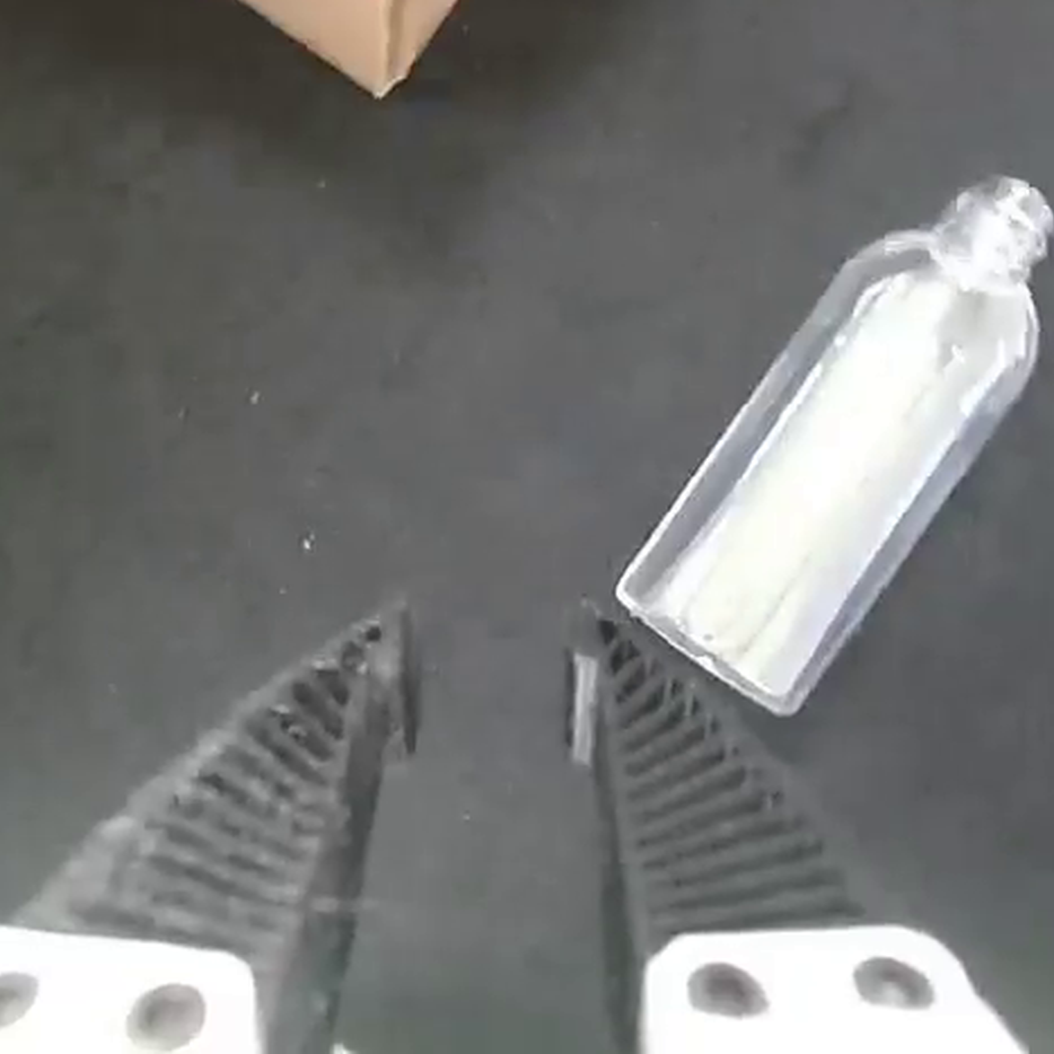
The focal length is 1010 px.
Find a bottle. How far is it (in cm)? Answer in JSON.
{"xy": [881, 400], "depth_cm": 23.8}
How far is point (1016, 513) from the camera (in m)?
0.246
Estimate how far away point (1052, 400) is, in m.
0.247
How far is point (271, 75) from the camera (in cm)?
22.1
